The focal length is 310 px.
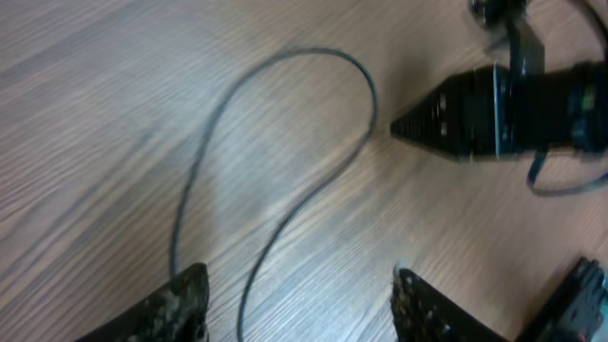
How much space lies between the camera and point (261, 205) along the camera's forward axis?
0.990 ft

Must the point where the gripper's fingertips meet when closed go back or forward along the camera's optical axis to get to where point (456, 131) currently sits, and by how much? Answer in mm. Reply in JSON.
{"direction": "forward", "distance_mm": 131}

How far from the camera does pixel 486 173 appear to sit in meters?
0.40

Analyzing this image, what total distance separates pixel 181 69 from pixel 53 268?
19.6 cm

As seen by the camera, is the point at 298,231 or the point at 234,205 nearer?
the point at 234,205

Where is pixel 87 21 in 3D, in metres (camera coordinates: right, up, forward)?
(-0.179, 0.124, 0.252)

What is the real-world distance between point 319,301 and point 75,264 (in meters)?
0.23

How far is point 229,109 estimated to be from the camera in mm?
291

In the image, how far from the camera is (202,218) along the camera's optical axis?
284mm

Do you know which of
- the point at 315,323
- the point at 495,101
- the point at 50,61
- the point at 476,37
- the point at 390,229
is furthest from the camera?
the point at 476,37

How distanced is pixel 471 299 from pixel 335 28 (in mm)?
370

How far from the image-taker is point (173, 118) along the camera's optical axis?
0.902ft

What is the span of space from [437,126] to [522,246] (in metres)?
0.30

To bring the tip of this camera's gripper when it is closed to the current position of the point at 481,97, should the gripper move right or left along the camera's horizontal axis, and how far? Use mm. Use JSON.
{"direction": "right", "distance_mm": 121}

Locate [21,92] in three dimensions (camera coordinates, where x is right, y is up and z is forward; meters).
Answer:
(-0.221, 0.062, 0.238)

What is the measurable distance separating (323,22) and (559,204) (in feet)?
1.40

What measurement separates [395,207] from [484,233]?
0.14 m

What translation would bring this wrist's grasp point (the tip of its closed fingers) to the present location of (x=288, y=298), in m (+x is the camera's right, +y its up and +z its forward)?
(-0.016, -0.095, 0.217)

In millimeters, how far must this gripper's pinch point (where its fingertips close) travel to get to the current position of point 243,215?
209

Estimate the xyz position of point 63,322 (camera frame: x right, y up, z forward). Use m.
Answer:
(-0.197, -0.123, 0.249)

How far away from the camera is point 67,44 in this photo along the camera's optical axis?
0.25 m

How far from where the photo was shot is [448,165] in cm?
37.8

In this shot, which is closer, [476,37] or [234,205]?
[234,205]

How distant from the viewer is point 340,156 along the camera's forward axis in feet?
1.08

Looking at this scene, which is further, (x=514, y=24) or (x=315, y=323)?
(x=315, y=323)

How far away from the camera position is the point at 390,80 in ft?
1.14

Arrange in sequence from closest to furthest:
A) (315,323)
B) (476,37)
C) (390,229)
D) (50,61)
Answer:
(50,61) → (315,323) → (390,229) → (476,37)
